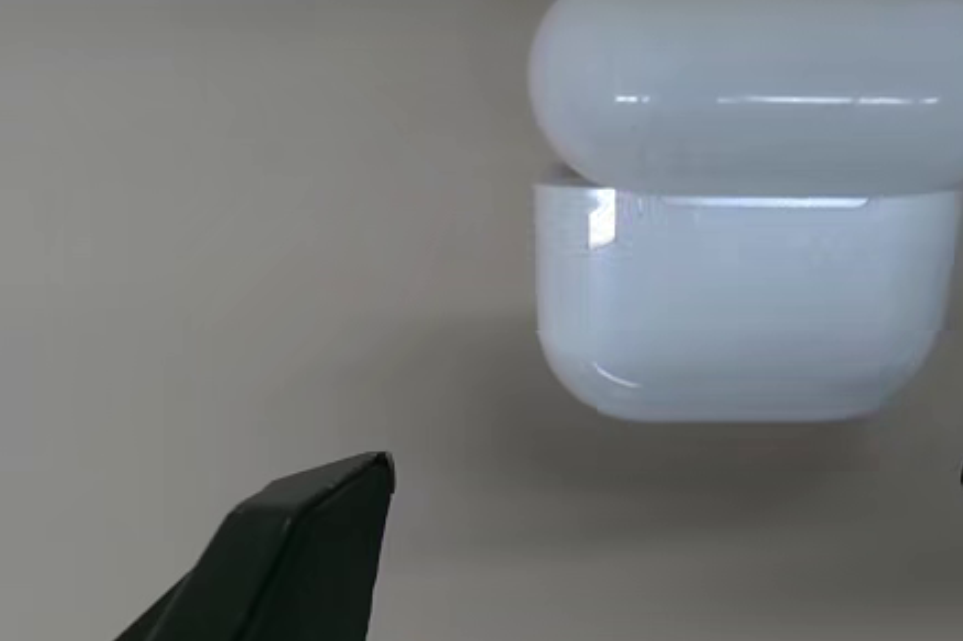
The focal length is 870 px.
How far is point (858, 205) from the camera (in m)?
0.088
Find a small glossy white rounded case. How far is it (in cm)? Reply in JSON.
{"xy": [770, 139], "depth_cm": 8.1}
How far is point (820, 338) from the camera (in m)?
0.094
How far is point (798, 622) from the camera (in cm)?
11.0
